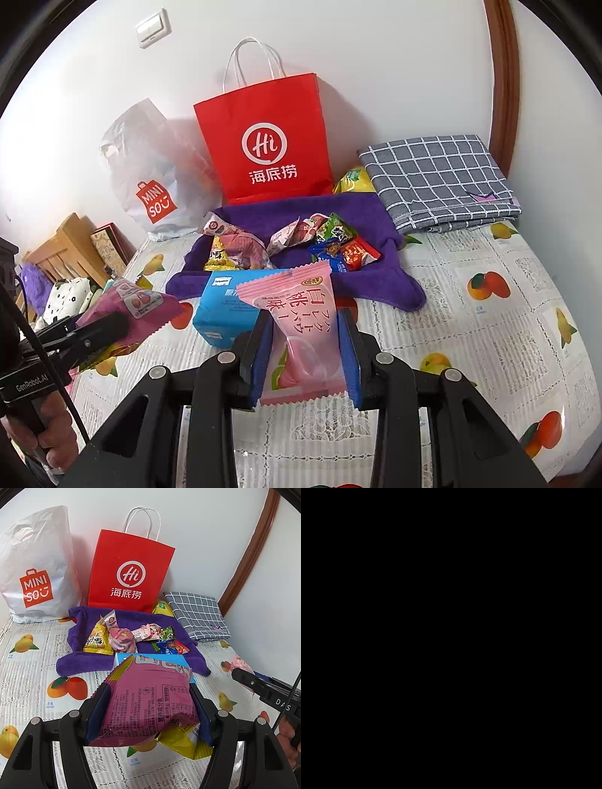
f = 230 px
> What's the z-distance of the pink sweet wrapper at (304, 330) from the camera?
Depth: 104 mm.
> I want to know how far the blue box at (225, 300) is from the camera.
Roughly 254 mm from the viewpoint.
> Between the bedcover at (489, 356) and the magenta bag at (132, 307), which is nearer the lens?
The magenta bag, I think.
